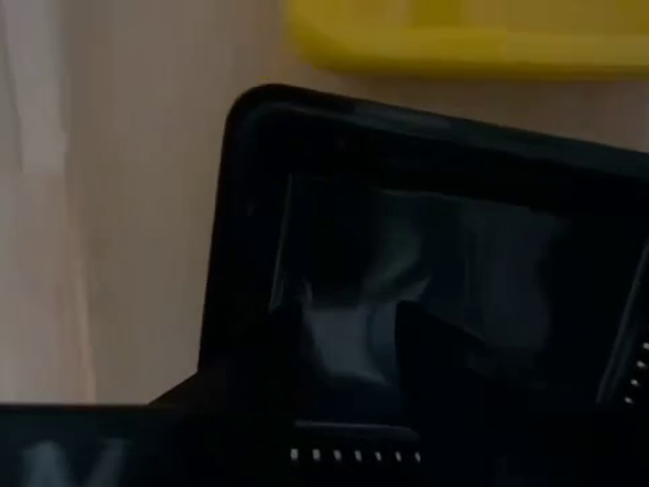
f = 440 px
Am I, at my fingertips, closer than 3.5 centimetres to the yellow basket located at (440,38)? nope
